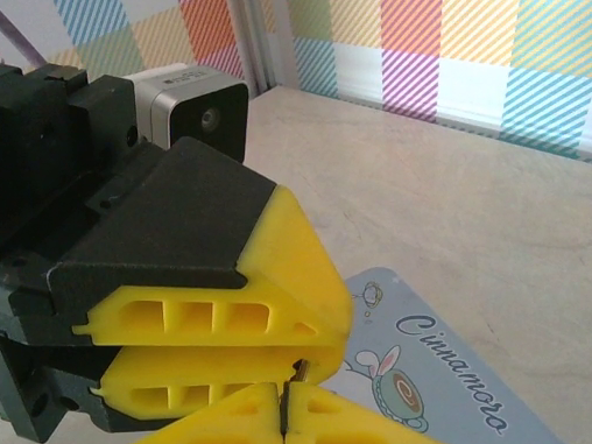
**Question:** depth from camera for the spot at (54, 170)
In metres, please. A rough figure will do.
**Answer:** Close to 0.11 metres.

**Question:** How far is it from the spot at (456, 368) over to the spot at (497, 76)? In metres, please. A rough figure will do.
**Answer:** My estimate is 0.41 metres.

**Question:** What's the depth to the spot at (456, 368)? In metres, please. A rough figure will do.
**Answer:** I'd estimate 0.25 metres.

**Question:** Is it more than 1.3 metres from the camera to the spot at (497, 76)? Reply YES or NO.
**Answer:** NO

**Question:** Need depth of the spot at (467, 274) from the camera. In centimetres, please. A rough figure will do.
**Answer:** Estimated at 40 centimetres.

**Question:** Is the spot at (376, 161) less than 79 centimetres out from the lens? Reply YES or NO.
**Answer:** YES

